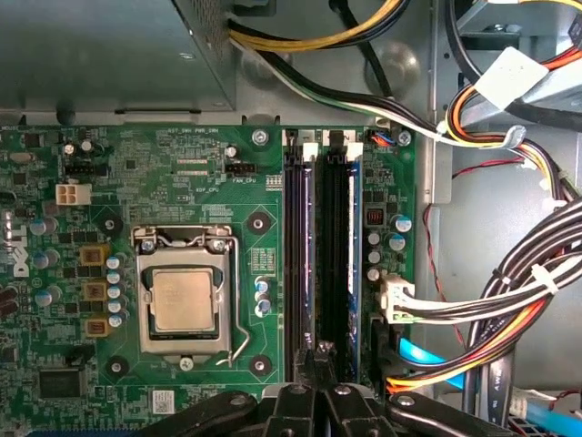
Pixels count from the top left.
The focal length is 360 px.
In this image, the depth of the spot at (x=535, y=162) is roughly 6.3 in.
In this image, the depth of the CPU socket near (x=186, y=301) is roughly 7.2 in.
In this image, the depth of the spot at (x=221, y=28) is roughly 5.7 in.
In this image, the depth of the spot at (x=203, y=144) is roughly 7.2 in.
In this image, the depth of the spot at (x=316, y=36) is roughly 7.5 in.
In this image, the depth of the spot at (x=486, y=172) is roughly 7.9 in.
